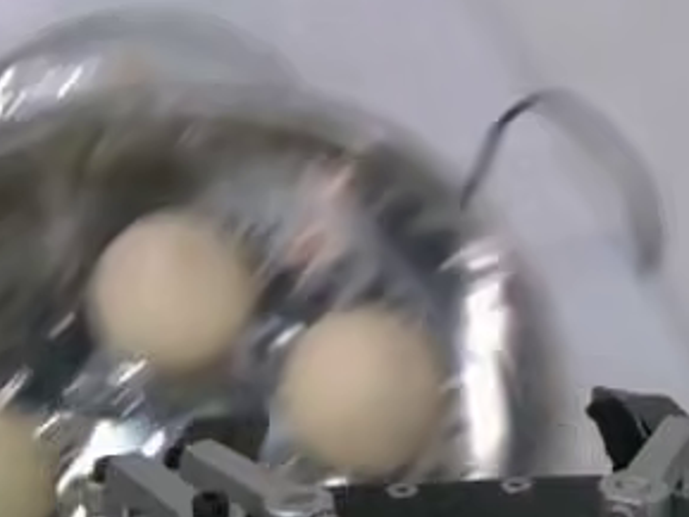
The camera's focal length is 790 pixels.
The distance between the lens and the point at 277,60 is 710 millimeters.
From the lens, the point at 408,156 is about 374 millimeters away.
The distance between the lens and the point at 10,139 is 376 millimeters.
